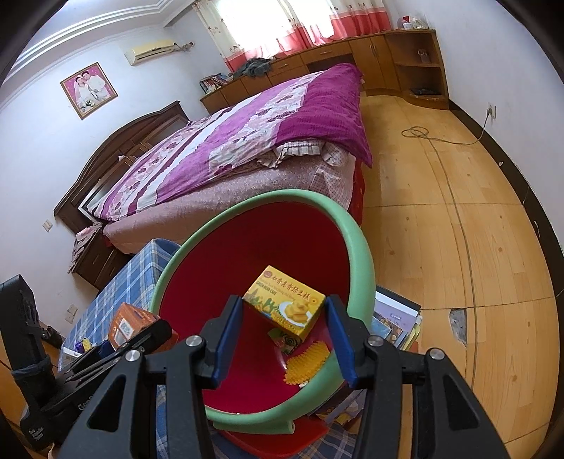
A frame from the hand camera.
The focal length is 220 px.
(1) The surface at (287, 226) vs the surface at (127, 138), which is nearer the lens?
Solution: The surface at (287, 226).
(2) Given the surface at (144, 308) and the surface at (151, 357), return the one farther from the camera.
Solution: The surface at (144, 308).
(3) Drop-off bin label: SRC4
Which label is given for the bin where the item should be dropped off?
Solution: SRC4
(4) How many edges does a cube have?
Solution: A cube has 12 edges.
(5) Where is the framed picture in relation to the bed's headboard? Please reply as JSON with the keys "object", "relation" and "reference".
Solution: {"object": "framed picture", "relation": "above", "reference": "headboard"}
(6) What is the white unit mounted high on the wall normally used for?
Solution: It looks like an air conditioner, which is used to cool a room.
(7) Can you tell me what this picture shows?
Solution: A gripper holds a small yellow-orange box over a red tub with a pale green rim, in a bedroom with a purple and white cover on the bed.
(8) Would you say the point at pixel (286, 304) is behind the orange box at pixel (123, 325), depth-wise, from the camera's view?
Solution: No.
